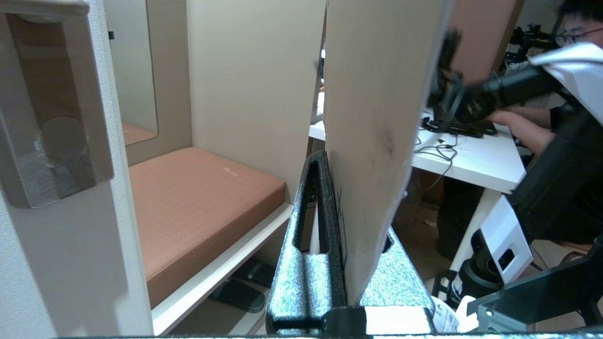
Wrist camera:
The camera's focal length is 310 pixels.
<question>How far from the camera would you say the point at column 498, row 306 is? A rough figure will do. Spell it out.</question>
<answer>thirty-one centimetres</answer>
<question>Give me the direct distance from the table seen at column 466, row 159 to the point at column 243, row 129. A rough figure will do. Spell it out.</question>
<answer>sixty-nine centimetres</answer>
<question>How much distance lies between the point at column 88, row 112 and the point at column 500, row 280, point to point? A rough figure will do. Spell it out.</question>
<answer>sixty-eight centimetres</answer>
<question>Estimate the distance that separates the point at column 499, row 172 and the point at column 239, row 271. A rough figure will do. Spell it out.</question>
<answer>ninety-three centimetres</answer>
